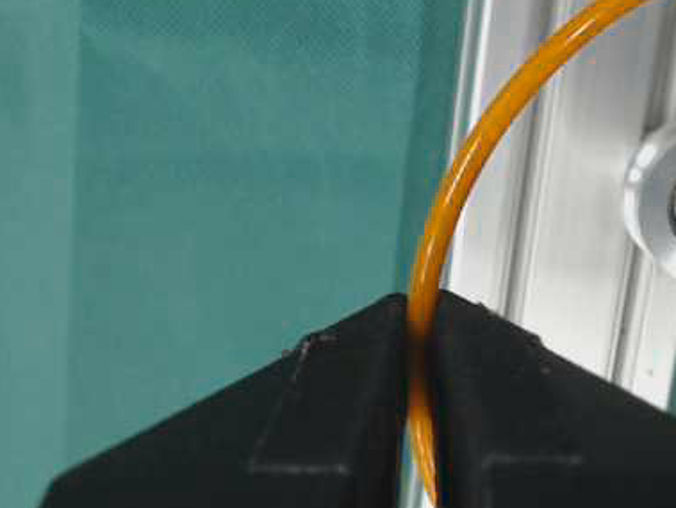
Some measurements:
The camera sees point <669, 150> at a depth of 9.2 inches.
Relative to the camera, point <660, 195> sits at a depth of 9.3 inches.
The vector from point <148, 97> to point <52, 364> has a length of 3.0 inches.
The distance of point <669, 150> from point <521, 184> is about 2.1 inches.
The camera is separated from point <41, 464> by 12.7 inches.
In camera coordinates, point <521, 184> has a depth of 11.1 inches.
The camera is separated from point <52, 364> by 12.4 inches.
